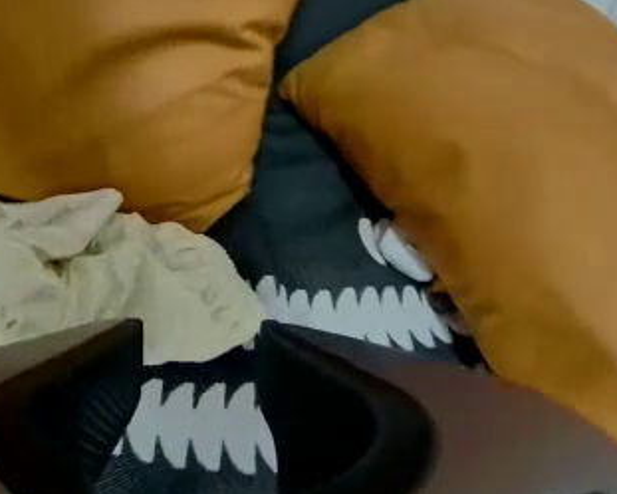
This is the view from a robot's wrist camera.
Given point (110, 385) and the black-and-white cover at (352, 308), the farther one from the lens is the black-and-white cover at (352, 308).
From the camera's viewpoint, the farther of point (175, 139) and point (302, 137) is point (302, 137).
The image puts point (116, 231) at a depth of 17 cm.
From where the picture was taken, point (28, 131) is about 13 cm away.
Point (88, 143) is at a depth of 14 cm.
